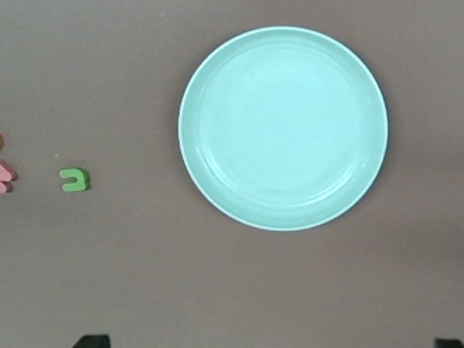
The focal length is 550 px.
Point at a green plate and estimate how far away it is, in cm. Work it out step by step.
Pixel: (282, 126)
Opposite edges: (177, 129), (388, 129)
Span in the image = 388 − 177 = 211 px
Actual span ≈ 20.1 cm
Distance = focal length × actual span ÷ span in the image = 550 × 20.1 ÷ 211 = 52.4 cm
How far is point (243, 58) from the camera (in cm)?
52.1
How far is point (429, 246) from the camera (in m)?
0.576
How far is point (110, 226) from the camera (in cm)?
56.9
